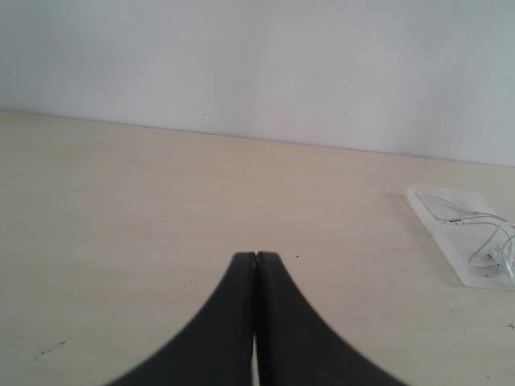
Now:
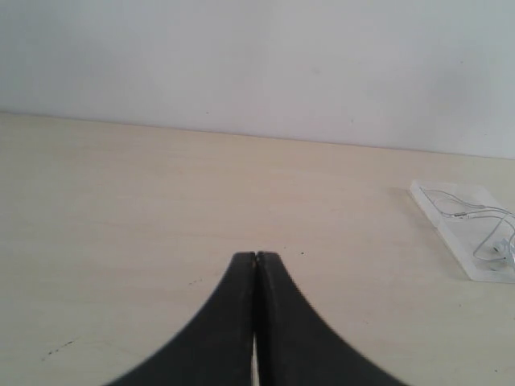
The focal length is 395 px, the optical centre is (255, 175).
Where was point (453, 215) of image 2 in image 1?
[448, 220]
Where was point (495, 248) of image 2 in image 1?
[489, 255]
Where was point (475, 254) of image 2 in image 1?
[470, 261]
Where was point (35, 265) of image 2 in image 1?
[30, 265]
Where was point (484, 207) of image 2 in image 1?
[479, 213]
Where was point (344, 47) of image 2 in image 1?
[343, 52]
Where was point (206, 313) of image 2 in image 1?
on the gripper
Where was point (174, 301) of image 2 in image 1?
[168, 302]
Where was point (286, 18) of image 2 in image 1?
[286, 22]
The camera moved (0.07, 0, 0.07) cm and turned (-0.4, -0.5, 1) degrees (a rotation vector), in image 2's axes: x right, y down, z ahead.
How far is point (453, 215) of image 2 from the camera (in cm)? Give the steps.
Match in image 1: (448, 220)
Lens distortion: small
Corrected for the turn = (448, 220) rotated by (0.4, 0.5, -1) degrees = (453, 214)
Parallax in y = 214 − 215 = -1 px, too small to triangulate
Estimated depth ≈ 54.6 cm
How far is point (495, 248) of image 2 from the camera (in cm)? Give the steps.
Match in image 1: (489, 255)
Lens distortion: small
Corrected for the turn = (489, 255) rotated by (0.4, 0.5, -1) degrees = (495, 248)
Parallax in x = 495 − 495 = 0 px, too small to triangulate
Estimated depth ≈ 49.3 cm
